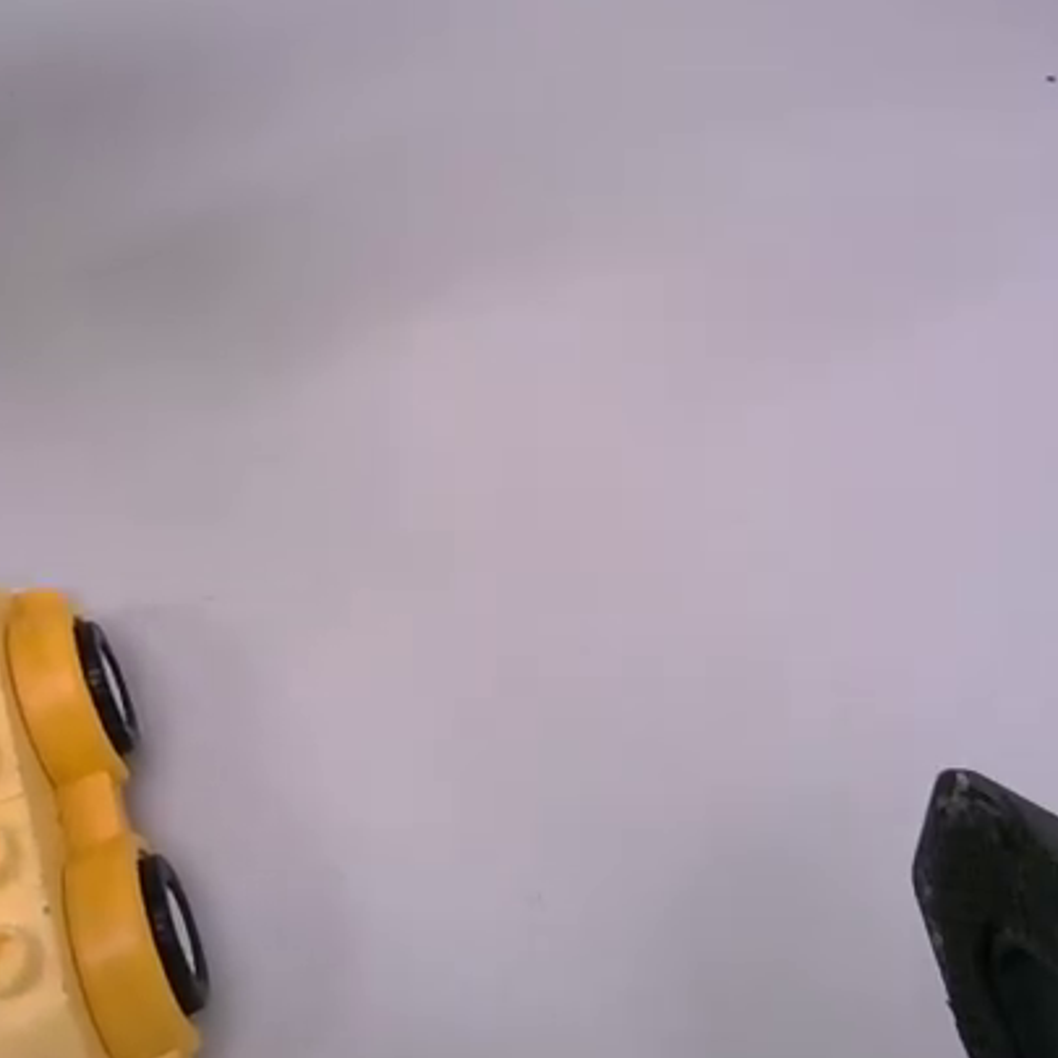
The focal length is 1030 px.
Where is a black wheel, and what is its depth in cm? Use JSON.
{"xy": [178, 941], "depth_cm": 16.5}
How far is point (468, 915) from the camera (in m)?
0.188
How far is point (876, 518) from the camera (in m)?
0.233
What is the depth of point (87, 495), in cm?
23.7
